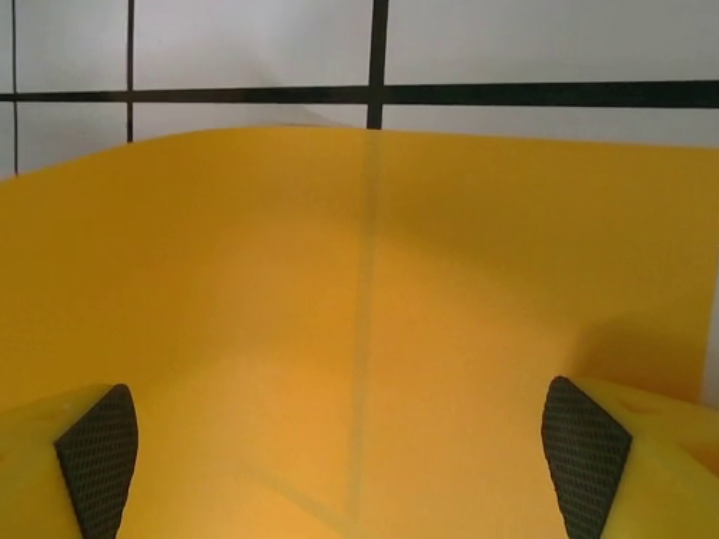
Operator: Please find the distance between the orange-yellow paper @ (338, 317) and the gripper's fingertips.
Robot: 3.6 cm
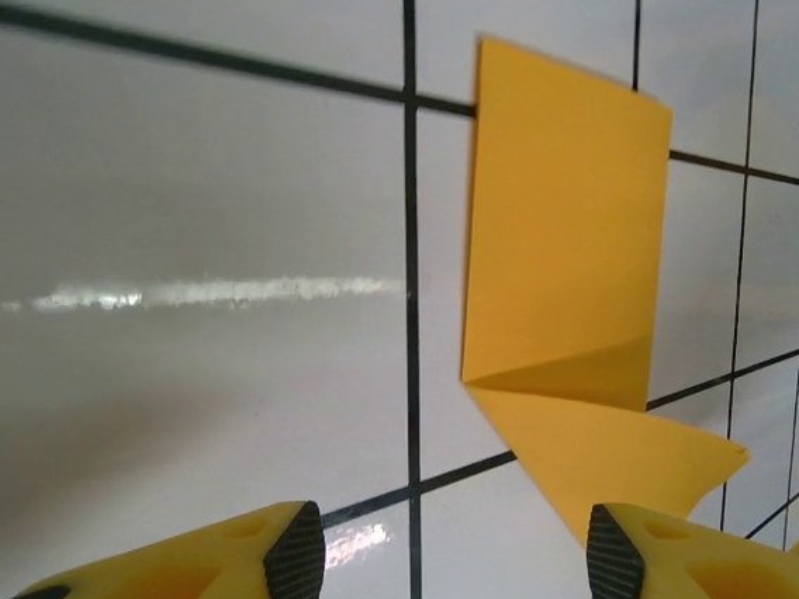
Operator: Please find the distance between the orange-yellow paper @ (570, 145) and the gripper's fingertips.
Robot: 12.8 cm
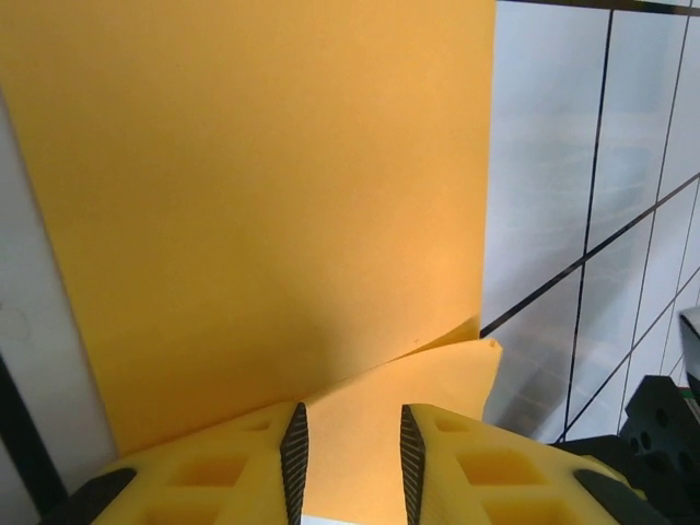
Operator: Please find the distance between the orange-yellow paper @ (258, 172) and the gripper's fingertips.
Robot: 5.6 cm
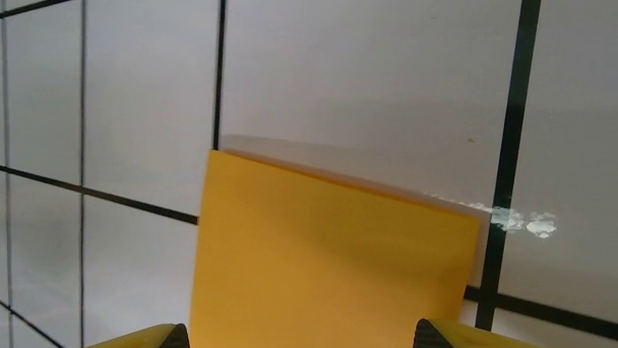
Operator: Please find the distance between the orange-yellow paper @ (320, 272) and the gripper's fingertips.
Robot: 3.6 cm
